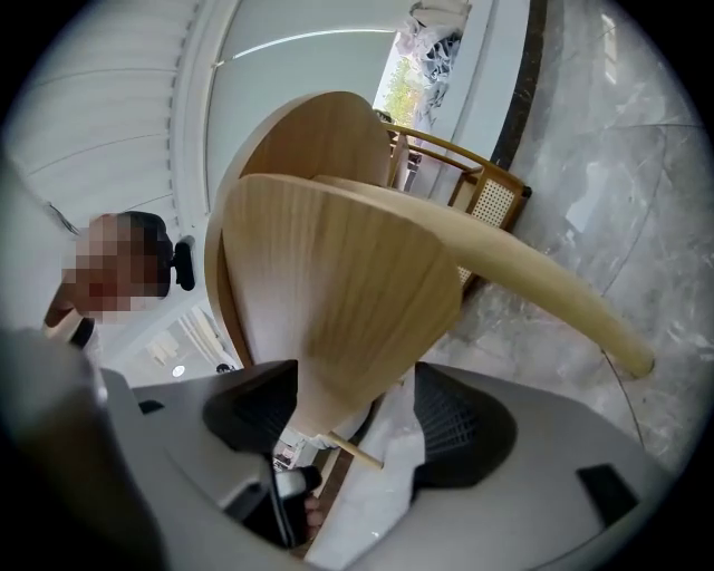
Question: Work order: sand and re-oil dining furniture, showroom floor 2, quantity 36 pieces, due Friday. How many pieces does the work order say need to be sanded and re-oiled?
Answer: 36 pieces

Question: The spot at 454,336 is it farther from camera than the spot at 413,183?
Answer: no

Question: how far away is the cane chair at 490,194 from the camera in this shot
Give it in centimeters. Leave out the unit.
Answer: 43.9

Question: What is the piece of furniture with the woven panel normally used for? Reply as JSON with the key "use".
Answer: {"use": "sitting on"}

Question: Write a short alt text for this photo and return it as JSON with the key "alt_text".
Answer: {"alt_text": "Wide-angle view past two gripper jaws towards wooden furniture in a bright room, with a person at the left whose face is pixelated"}

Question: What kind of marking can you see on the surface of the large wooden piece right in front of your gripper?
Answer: Wood grain lines

